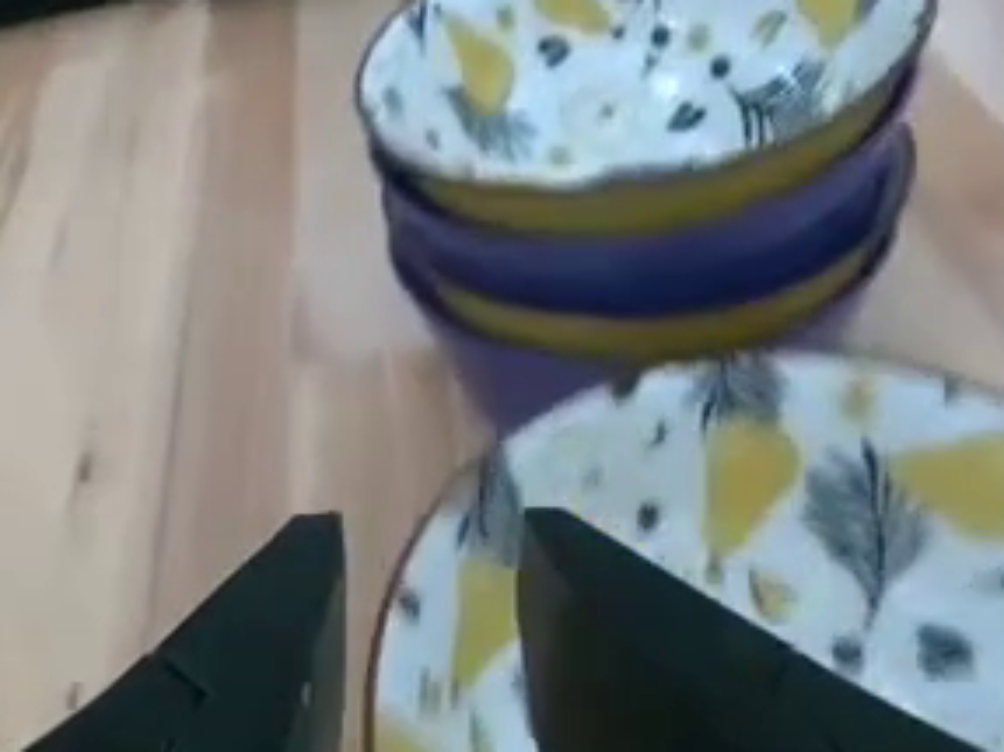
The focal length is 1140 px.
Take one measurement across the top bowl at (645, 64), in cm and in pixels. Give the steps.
True size ~ 11.4 cm
Edge pixels: (370, 125), (931, 5)
Size in the image = sqrt((931 - 370)**2 + (125 - 5)**2) = 574 px
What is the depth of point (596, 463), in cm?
18.4
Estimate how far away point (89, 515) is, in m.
0.301
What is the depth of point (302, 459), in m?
0.300
